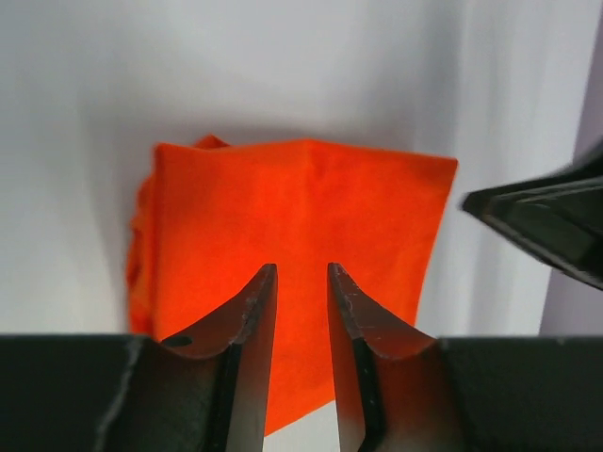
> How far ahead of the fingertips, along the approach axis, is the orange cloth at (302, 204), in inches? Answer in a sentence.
Moving straight along its axis, the tool tip reaches the level of the orange cloth at (302, 204) after 3.3 in.
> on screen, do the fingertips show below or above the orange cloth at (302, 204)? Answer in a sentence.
In the 2D image, the fingertips are below the orange cloth at (302, 204).
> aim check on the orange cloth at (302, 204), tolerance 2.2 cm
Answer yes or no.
No.
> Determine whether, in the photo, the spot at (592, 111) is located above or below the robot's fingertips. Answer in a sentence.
The spot at (592, 111) appears above the robot's fingertips in the photo.
